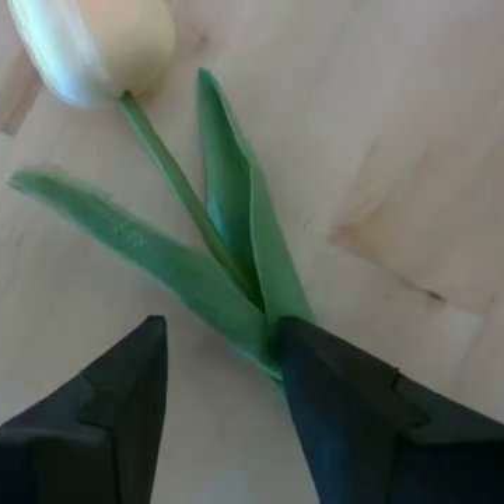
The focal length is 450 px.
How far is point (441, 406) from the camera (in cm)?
6.4
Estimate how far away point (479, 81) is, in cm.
11.8
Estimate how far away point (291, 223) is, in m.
0.12
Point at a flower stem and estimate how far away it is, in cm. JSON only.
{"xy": [135, 116], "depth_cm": 11.8}
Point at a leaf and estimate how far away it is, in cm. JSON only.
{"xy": [175, 263], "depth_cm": 11.2}
